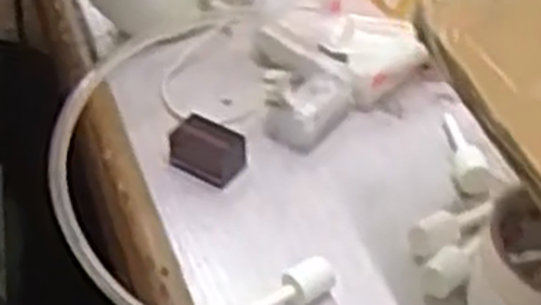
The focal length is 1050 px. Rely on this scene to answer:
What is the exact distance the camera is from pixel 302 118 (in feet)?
1.97

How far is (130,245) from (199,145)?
0.07 meters

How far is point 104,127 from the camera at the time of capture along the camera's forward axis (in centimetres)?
61.0

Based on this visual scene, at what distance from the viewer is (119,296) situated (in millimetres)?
493

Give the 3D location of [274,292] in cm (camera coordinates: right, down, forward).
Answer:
(0.2, 6.8, 51.5)

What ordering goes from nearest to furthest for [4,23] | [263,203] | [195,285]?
[195,285], [263,203], [4,23]

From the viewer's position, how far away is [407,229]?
548 mm

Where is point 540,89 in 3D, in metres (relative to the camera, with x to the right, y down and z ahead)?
(0.108, -0.025, 0.424)

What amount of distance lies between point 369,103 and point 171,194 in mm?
132

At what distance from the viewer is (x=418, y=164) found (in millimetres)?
597

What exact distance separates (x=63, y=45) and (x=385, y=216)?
27.5 cm

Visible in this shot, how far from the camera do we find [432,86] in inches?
25.43

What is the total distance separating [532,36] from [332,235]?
15.6cm

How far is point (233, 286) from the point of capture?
1.725ft

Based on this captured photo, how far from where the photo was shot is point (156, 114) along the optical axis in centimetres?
64.5

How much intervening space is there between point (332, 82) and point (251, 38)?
78 mm

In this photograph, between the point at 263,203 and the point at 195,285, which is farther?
the point at 263,203

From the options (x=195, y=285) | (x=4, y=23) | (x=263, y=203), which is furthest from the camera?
(x=4, y=23)

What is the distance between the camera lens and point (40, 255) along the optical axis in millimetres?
1283

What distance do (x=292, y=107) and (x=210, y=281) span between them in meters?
0.12

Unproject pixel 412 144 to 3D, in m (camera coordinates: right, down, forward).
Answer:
(0.083, -0.005, 0.614)

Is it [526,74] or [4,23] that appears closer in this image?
[526,74]

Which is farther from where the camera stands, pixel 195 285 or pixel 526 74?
pixel 195 285
